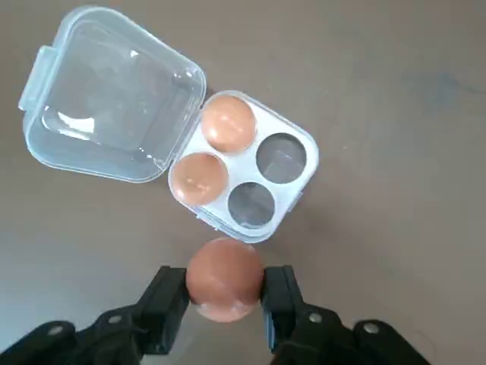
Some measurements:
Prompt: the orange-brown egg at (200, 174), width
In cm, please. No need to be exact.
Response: Around 4cm across.

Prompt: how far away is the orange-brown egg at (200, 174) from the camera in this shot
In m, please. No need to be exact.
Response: The camera is 0.22m from the orange-brown egg at (200, 174).

